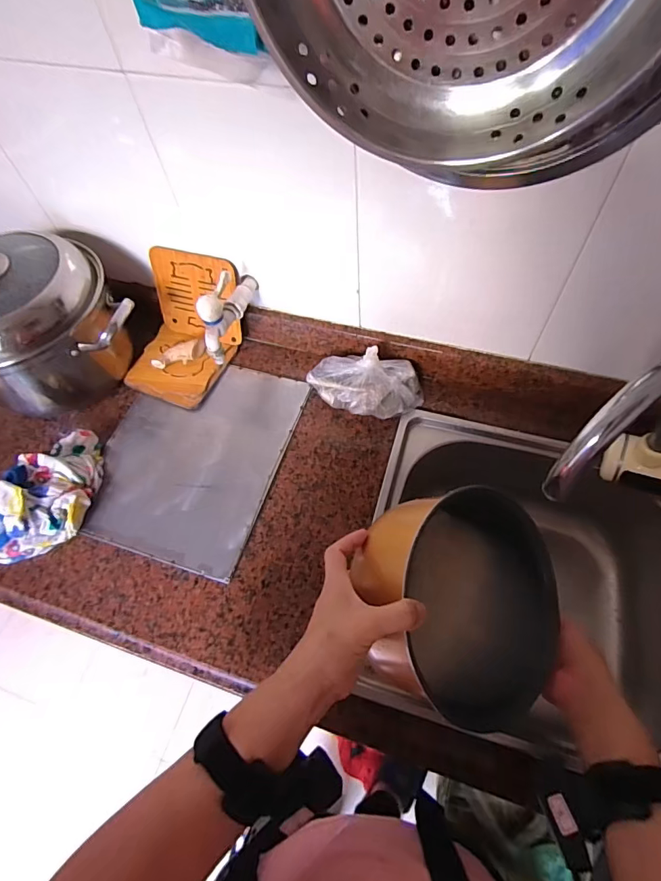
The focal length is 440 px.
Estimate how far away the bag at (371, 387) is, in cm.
64.0
